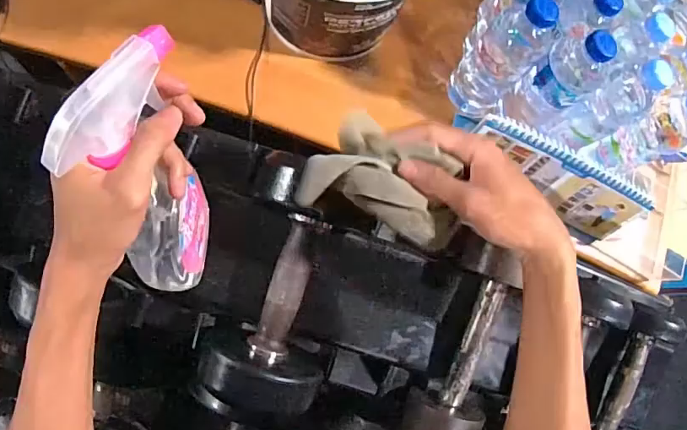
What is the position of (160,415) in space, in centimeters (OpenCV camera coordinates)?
(-29.8, 33.2, 77.5)

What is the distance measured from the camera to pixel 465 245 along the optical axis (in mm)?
541

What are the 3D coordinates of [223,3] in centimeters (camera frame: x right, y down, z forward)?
(-14.9, -27.9, 62.3)

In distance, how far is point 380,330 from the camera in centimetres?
54.1

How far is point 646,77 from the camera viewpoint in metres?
0.46

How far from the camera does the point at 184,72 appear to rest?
610 mm

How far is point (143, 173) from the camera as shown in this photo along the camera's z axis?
0.803ft

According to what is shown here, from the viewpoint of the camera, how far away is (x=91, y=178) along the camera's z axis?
0.796ft

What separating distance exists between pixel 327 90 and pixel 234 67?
0.395 feet

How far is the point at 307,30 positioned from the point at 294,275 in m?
0.28

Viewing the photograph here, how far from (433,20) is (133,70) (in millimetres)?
541

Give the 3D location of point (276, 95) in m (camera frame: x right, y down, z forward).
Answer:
(-0.079, -0.146, 0.614)

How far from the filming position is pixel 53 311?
0.820ft

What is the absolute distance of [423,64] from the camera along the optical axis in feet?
2.17

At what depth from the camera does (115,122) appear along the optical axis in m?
0.24
